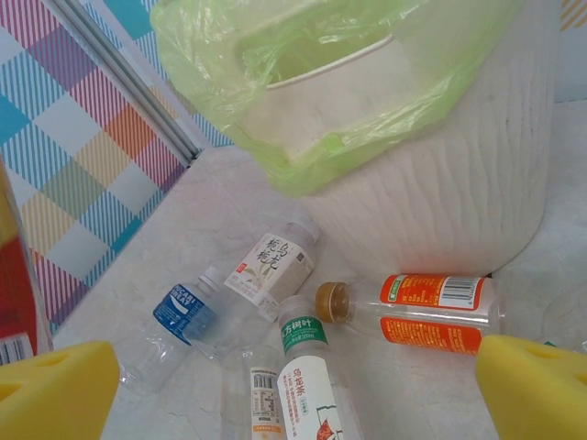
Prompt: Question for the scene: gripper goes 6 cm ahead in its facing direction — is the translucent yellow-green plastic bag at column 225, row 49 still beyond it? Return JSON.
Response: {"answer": true}

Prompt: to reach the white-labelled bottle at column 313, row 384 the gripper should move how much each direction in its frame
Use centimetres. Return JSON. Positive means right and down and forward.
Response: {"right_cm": 1.6, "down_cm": 15.5, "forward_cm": 11.9}

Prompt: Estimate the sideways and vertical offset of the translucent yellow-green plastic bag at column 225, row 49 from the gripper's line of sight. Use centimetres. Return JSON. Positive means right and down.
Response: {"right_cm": -3.3, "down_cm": -7.0}

